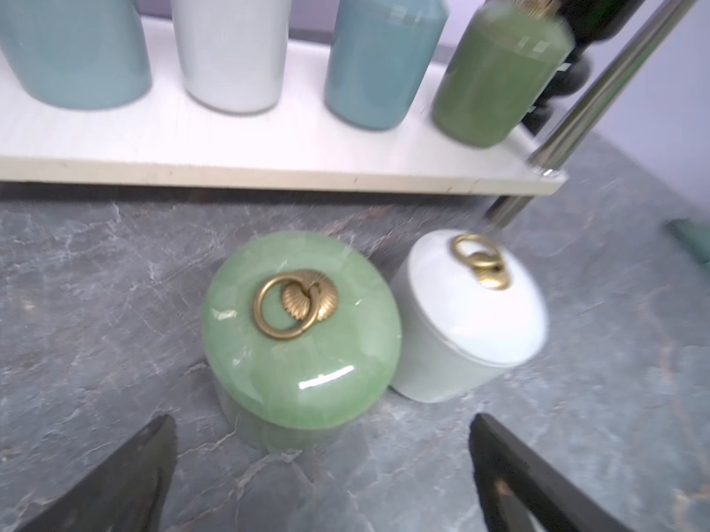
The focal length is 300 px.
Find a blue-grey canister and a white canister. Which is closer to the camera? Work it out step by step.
Blue-grey canister: at (387, 32), depth ≈ 19.0 cm
White canister: at (467, 292), depth ≈ 14.0 cm
Comparison: 14.0 < 19.0
Closer to the camera: white canister
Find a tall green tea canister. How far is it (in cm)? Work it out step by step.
Location: (301, 320)
Opposite edges: (208, 363), (397, 311)
Apparent span = sqrt((397 - 208)^2 + (363 - 311)^2) = 196 px
Actual span ≈ 7.5 cm
Distance from the camera = focal length * actual span / apparent span = 300 * 7.5 / 196 = 11.5 cm
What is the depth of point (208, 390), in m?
0.173
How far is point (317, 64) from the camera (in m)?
0.293
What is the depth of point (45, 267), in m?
0.194
